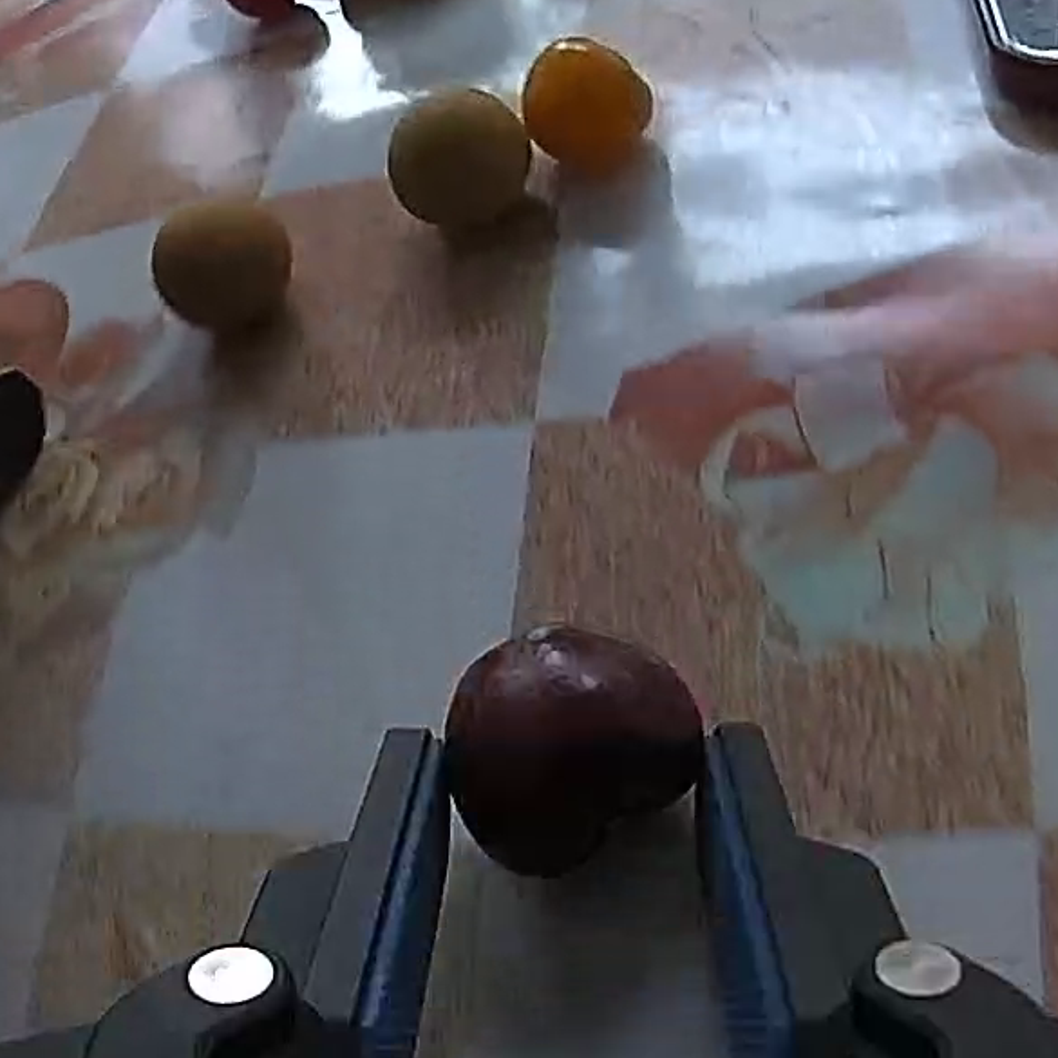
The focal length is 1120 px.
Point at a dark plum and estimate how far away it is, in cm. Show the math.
Pixel: (572, 765)
Endpoints: (499, 644), (624, 830)
Span in pixels = √((624 - 499)² + (830 - 644)²) = 224 px
True span ≈ 2.5 cm
Depth = focal length · true span / span in pixels = 1120 · 2.5 / 224 = 12.5 cm
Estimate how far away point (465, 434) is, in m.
0.169
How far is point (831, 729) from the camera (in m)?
0.130
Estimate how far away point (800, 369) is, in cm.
15.9
